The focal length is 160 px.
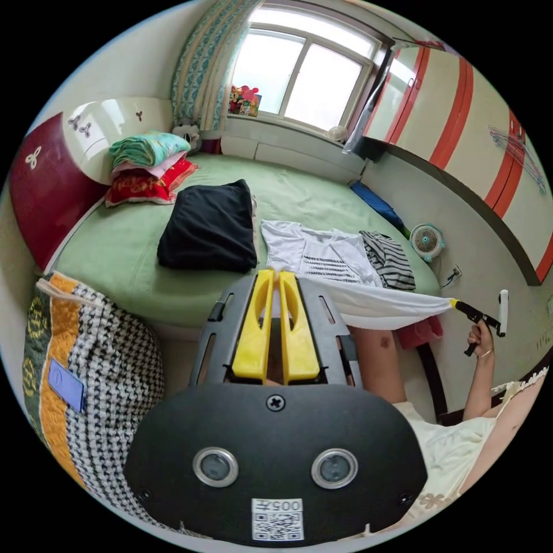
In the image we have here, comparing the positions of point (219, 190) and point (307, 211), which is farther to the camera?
point (307, 211)

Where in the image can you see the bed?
(115, 253)

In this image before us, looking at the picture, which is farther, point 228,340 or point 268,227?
point 268,227

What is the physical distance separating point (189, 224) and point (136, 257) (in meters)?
0.207

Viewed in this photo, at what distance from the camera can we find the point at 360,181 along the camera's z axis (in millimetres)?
1659

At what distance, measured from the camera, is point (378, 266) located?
25.53 inches

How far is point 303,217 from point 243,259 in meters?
0.462

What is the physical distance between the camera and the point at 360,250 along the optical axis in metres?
0.708

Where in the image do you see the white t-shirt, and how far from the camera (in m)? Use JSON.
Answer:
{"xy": [322, 256], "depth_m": 0.613}

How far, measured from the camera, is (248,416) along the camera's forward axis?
0.043m

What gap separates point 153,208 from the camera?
1.750 feet

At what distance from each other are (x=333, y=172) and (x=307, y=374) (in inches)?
83.14

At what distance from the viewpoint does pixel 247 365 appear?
65 mm

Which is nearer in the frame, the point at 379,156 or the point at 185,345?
the point at 185,345

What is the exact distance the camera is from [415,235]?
1.015 m

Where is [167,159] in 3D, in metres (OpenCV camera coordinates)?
(-0.602, -0.647, 0.594)

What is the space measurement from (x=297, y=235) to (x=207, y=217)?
0.358 metres

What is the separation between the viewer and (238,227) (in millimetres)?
473

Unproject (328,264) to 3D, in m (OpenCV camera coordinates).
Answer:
(0.183, -0.062, 0.593)
